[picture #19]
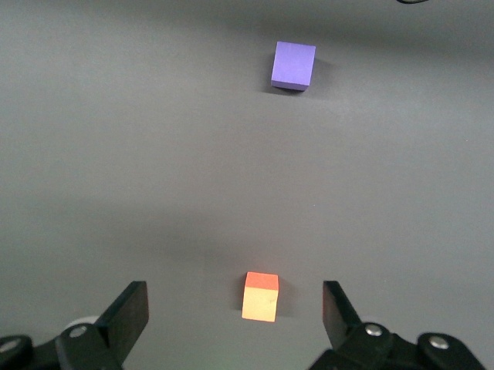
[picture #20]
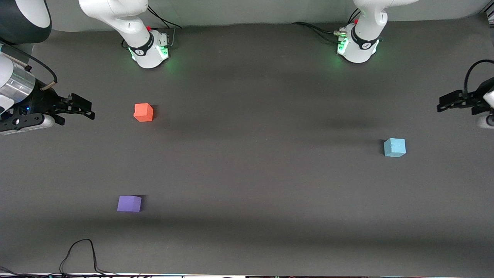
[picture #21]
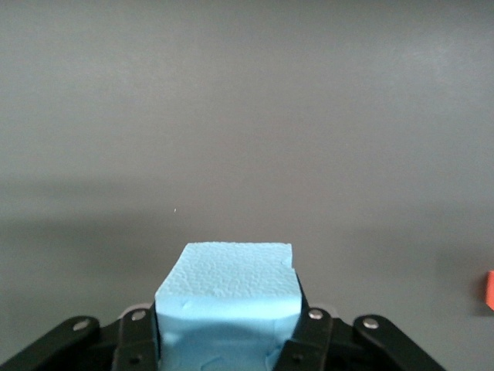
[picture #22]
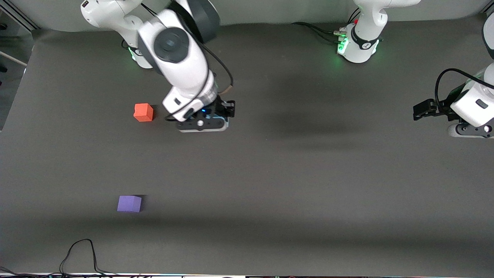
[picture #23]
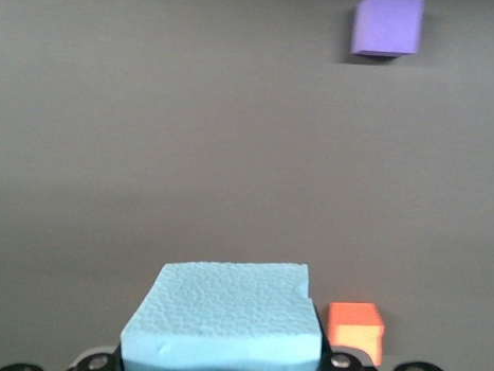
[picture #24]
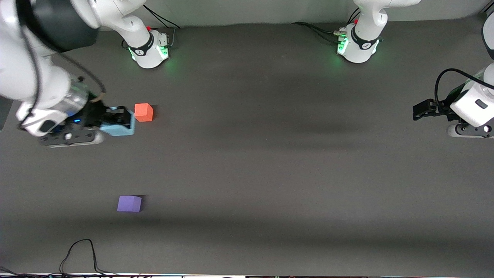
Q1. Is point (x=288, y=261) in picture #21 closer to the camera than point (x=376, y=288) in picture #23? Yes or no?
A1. Yes.

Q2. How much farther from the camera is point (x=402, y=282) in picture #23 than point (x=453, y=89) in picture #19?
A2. 8.8 cm.

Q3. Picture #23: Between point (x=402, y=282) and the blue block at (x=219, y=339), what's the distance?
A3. 55.3 cm.

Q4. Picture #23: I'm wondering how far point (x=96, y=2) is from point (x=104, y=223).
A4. 30.3 cm.

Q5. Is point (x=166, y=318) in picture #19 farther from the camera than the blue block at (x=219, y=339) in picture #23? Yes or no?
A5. Yes.

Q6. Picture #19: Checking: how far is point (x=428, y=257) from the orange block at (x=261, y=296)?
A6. 32.1 cm.

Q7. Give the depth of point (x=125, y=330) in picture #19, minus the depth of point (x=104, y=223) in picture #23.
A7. -47.8 cm.

